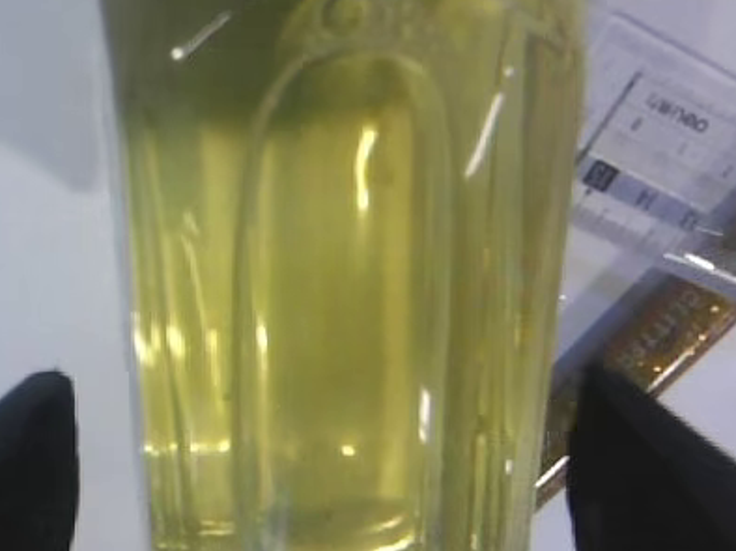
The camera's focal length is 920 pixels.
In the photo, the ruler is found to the right of the gripper.
